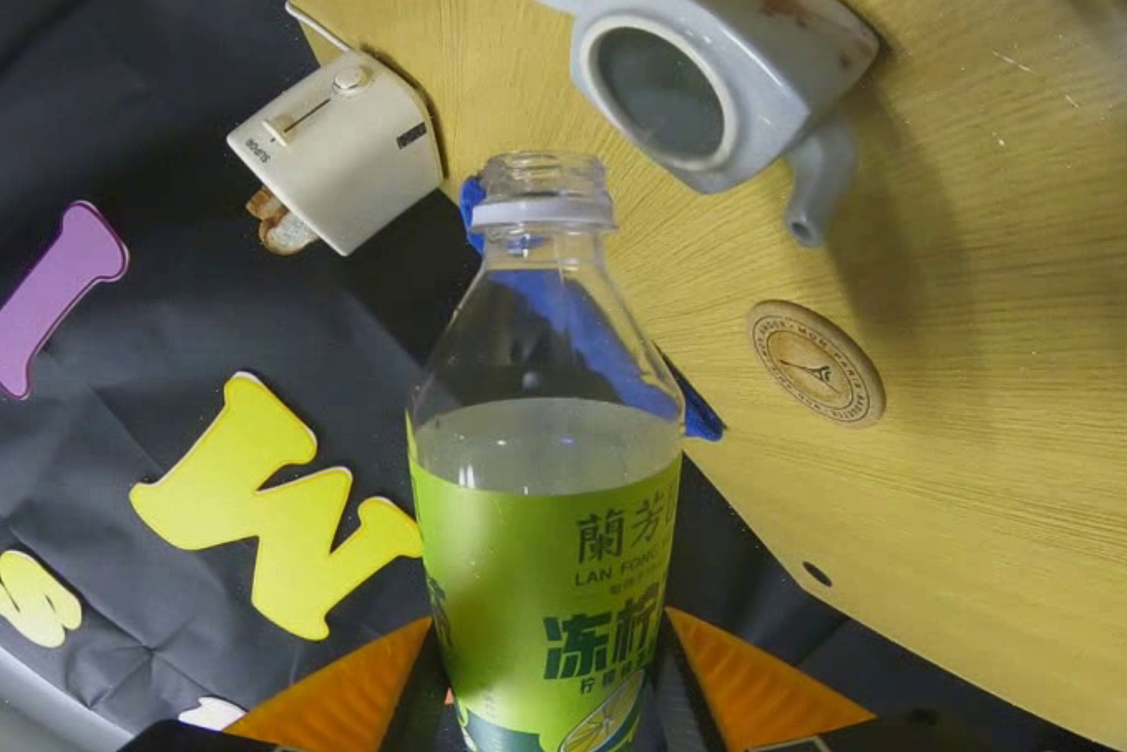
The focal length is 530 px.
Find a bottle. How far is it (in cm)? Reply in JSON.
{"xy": [545, 407], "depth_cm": 9.2}
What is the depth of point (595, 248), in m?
0.103
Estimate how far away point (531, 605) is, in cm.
9.6
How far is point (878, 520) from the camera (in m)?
0.350
